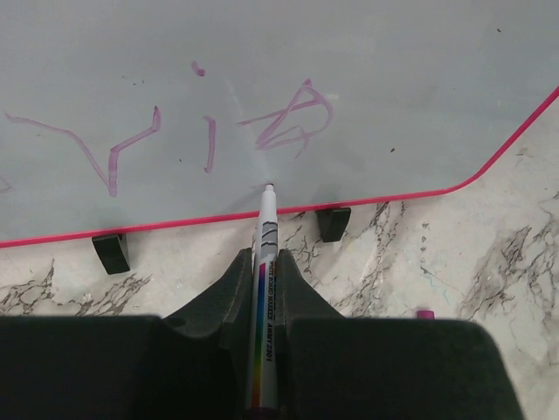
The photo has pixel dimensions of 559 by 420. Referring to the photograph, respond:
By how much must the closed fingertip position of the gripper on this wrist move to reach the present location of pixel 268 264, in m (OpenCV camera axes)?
(0.001, 0.001, -0.016)

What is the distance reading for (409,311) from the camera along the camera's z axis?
0.834 ft

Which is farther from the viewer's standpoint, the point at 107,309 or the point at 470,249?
the point at 470,249

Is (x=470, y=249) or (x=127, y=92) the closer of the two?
(x=127, y=92)

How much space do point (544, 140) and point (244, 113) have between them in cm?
30.6

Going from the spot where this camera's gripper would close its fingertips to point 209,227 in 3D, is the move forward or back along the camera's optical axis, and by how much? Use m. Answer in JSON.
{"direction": "forward", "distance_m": 0.084}

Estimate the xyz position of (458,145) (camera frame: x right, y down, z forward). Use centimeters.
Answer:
(10.5, -4.1, 20.4)

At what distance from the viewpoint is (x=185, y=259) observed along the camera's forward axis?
0.227 m

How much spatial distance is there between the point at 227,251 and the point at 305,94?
0.413 feet

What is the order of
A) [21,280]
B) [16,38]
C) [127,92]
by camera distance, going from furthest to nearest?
[21,280]
[127,92]
[16,38]

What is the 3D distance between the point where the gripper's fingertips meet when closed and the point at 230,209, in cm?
6.7

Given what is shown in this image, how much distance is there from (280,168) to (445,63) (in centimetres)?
9.1

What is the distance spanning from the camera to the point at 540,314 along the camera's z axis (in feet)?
0.912

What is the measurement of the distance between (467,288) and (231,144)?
221 mm

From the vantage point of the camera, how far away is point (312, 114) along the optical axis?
15.5 cm

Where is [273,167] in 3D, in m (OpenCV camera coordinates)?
(-0.005, -0.025, 0.182)

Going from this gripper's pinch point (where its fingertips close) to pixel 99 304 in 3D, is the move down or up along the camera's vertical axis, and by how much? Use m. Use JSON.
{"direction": "down", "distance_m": 0.037}

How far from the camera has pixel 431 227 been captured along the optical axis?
27.0 cm

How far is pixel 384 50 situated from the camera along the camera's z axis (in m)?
0.135

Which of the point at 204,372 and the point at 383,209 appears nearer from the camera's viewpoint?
the point at 204,372

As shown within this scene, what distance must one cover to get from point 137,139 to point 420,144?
0.149m

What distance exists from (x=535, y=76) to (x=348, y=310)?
0.175 m

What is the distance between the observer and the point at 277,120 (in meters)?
0.153

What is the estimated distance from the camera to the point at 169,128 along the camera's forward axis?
0.468 feet

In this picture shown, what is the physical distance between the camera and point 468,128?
0.191 meters

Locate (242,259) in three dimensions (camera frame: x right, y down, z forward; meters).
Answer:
(-0.015, 0.017, 0.129)

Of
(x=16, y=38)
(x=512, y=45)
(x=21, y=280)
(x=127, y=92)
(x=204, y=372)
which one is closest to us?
(x=204, y=372)
